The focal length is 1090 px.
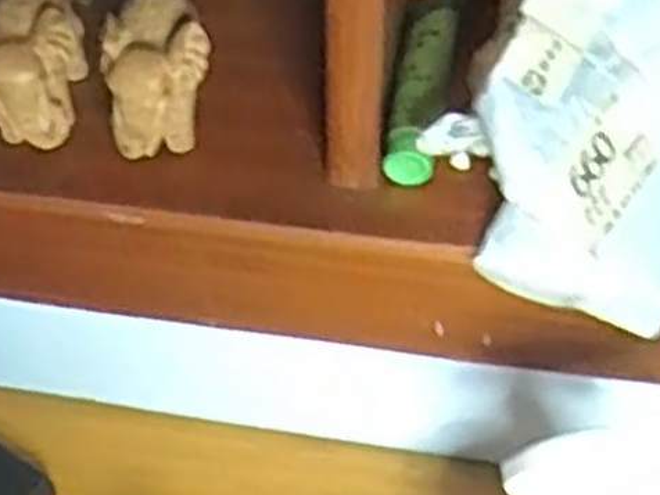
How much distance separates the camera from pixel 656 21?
41.8cm

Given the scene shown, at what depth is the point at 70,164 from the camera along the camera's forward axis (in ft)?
1.700

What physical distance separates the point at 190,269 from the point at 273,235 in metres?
0.056

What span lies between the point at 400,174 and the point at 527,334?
0.310 ft

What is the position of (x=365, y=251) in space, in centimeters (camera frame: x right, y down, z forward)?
(1.4, 0.2, 47.6)

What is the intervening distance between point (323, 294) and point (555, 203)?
0.467ft

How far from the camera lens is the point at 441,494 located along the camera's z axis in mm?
627

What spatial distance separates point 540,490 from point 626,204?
0.109 metres

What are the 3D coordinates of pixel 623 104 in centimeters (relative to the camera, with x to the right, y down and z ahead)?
(10.4, -5.0, 40.9)

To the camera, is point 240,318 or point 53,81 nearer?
point 53,81

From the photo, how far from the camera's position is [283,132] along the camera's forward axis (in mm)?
524

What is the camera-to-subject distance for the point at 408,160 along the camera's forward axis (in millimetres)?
468

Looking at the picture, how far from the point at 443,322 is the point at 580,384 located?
0.284 ft

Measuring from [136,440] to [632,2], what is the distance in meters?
0.376

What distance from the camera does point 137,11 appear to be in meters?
0.472

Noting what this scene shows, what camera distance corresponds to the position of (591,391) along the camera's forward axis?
0.544 metres

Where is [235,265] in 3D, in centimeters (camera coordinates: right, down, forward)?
(-4.4, 0.9, 50.1)

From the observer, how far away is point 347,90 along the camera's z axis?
45.2 centimetres
